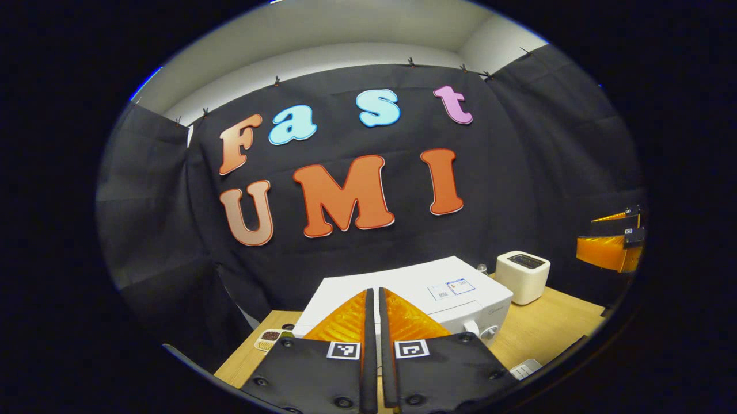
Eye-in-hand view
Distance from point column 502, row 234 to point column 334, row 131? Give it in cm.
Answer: Approx. 90.5 cm.
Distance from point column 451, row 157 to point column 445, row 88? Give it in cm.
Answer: Approx. 43.6 cm.
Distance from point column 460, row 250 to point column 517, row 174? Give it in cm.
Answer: Approx. 52.5 cm.
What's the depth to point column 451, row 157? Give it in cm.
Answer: Approx. 65.9 cm.
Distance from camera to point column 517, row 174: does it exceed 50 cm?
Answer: Yes.
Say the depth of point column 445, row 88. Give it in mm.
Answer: Approx. 657 mm.
